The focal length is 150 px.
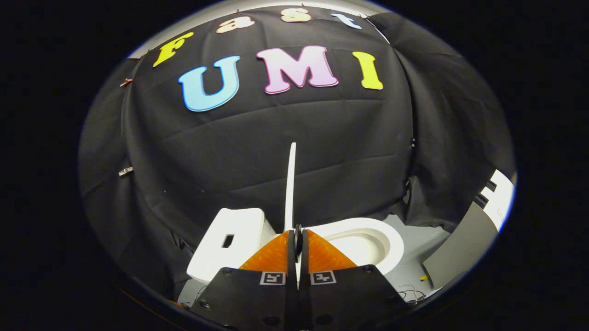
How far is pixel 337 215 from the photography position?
0.93m

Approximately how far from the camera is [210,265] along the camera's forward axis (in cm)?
26.6

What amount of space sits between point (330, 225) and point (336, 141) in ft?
1.53

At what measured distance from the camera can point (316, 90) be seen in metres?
0.62

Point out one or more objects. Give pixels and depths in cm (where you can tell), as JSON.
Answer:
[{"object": "grey floor", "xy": [421, 241]}, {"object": "grey panel", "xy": [460, 248]}, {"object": "thin white toilet lid", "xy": [290, 184]}, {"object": "white tank", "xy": [230, 248], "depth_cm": 34.2}, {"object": "black cloth wall", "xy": [230, 151], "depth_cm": 65.3}, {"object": "white toilet bowl", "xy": [368, 241], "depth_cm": 56.1}]

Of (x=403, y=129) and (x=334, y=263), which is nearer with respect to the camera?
(x=334, y=263)

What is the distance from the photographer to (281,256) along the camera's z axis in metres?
0.09

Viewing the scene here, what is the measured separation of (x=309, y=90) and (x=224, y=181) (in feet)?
2.17

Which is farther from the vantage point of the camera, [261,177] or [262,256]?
[261,177]

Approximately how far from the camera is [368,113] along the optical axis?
714mm

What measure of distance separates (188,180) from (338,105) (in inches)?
35.17

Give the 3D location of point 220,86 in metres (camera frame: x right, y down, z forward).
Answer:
(-0.366, -0.457, 0.523)

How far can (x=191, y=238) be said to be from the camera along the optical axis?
0.76m

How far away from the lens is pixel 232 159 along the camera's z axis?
668mm

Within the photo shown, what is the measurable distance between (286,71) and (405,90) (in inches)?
30.23

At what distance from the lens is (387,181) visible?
914 mm

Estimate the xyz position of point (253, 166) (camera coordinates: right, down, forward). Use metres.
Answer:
(-0.216, -0.028, 0.702)

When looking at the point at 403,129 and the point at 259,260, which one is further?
the point at 403,129
